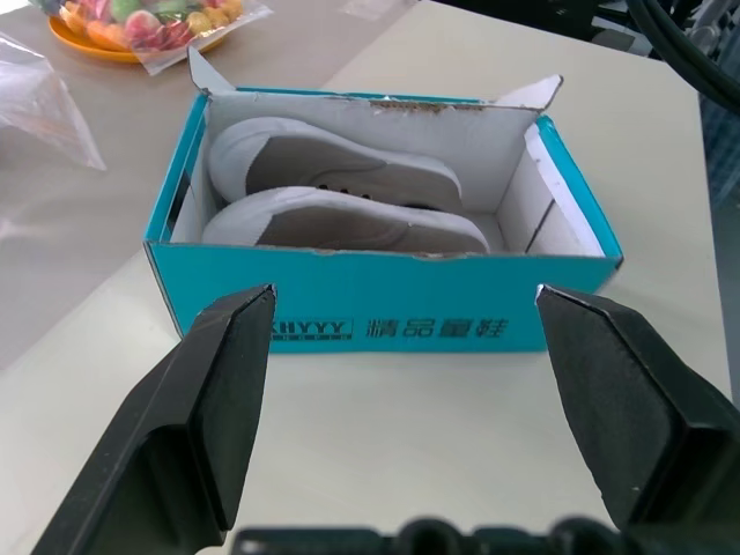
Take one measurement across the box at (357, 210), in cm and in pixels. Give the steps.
True size ≈ 20.0 cm
Edges: (159, 197), (610, 227)
Size in pixels = √((610 − 159)² + (227 − 197)²) = 452 px
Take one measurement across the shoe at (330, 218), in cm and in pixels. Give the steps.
True size ≈ 12.5 cm
Edges: (217, 214), (473, 225)
Size in pixels = √((473 − 217)² + (225 − 214)²) = 256 px
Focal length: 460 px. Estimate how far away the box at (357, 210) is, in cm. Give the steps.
Depth = focal length × true size ÷ size in pixels = 460 × 20.0 ÷ 452 = 20.4 cm
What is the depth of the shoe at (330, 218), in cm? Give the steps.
Depth = focal length × true size ÷ size in pixels = 460 × 12.5 ÷ 256 = 22.5 cm
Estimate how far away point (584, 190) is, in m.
0.223
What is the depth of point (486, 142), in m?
0.276
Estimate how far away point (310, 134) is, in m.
0.241
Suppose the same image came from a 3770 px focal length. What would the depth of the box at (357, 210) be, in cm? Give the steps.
Depth = focal length × true size ÷ size in pixels = 3770 × 20.0 ÷ 452 = 166.8 cm
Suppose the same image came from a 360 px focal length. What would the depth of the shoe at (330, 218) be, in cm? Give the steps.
Depth = focal length × true size ÷ size in pixels = 360 × 12.5 ÷ 256 = 17.6 cm
